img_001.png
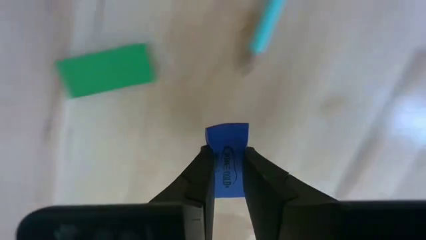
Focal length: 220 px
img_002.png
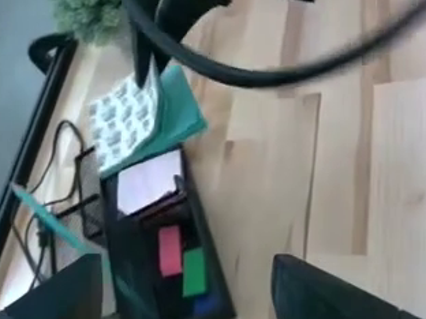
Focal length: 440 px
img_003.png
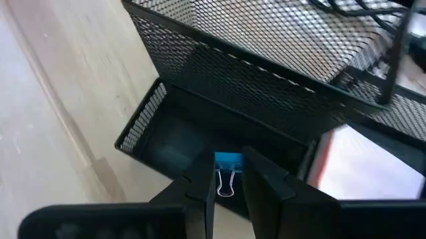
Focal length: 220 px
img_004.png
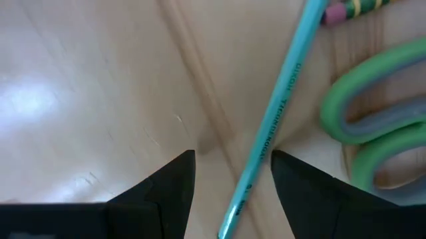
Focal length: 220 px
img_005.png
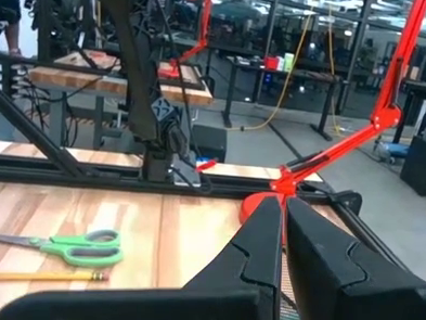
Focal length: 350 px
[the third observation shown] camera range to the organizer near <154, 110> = 16cm
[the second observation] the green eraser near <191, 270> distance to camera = 37cm
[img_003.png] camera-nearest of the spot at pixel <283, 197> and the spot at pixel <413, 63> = The spot at pixel <283, 197>
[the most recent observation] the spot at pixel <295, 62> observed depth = 467cm
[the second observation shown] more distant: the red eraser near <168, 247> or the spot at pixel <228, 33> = The spot at pixel <228, 33>
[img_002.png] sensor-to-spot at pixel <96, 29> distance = 51cm
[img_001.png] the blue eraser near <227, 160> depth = 10cm
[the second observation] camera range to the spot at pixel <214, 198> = 42cm
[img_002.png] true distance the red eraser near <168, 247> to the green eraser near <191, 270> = 3cm
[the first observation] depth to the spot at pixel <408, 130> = 13cm
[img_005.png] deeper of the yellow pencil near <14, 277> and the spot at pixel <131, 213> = The spot at pixel <131, 213>
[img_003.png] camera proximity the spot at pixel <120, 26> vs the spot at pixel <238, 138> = The spot at pixel <238, 138>
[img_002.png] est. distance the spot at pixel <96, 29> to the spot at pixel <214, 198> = 25cm
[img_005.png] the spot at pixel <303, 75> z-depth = 453cm
